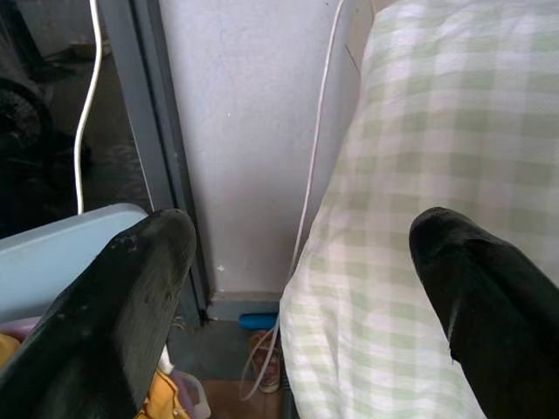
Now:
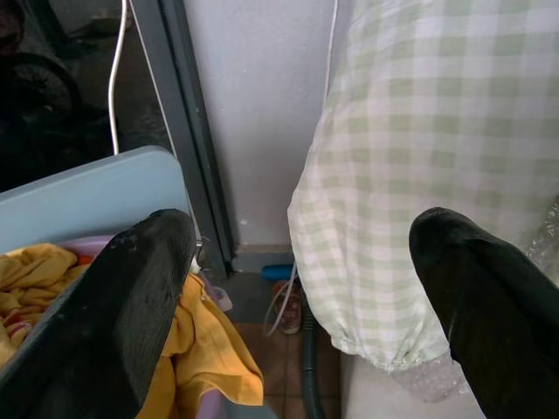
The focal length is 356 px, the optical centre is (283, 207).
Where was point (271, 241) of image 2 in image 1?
[250, 288]
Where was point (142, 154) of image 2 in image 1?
[111, 214]
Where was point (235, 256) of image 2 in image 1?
[210, 303]
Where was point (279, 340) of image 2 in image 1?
[256, 401]
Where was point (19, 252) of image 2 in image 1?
out of view
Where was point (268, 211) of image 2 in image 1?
[248, 258]
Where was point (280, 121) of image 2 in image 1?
[264, 167]
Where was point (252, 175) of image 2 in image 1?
[232, 221]
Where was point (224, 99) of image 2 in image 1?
[206, 143]
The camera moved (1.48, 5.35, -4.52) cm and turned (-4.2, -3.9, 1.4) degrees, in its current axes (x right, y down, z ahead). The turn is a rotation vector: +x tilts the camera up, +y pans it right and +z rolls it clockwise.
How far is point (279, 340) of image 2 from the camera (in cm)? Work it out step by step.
In image 1: (256, 401)
Lens distortion: small
Without the rotation = (256, 401) rotated by (4.2, 3.9, -1.4) degrees = (285, 368)
Disparity in y = 368 - 340 = 28 px
Pixels from centre = 368 - 207 = 161 px
Depth = (focal length * move down - pixels from centre * move ahead) / disparity = (356 * 5.35 - 161 * (-4.52)) / 28 = (1904.6 - (-727.72)) / 28 = 2632.32 / 28 = 94.0 cm
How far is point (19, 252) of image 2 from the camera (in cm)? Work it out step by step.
In image 1: out of view, so can't triangulate
Depth: about 37.9 cm
